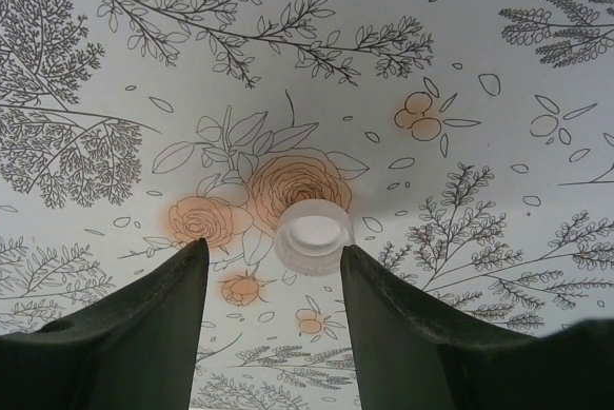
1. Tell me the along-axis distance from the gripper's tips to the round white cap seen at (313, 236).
About 1.2 centimetres along the axis.
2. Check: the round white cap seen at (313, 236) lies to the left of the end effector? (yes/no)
no
